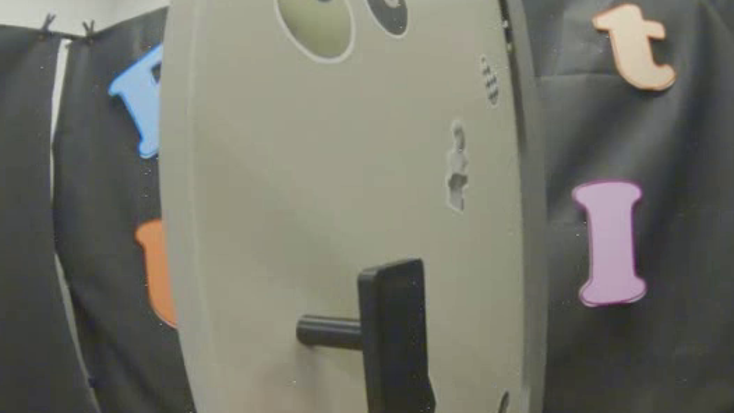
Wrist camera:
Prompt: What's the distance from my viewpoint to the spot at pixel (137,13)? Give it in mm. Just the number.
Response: 1144

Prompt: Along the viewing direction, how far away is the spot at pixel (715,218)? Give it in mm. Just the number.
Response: 786

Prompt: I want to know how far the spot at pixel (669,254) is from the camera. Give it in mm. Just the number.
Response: 809

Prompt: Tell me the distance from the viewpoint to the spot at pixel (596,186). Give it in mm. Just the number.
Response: 845

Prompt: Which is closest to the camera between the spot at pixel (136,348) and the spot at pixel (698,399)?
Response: spot at pixel (698,399)

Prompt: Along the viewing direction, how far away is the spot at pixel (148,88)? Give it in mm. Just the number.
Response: 1073

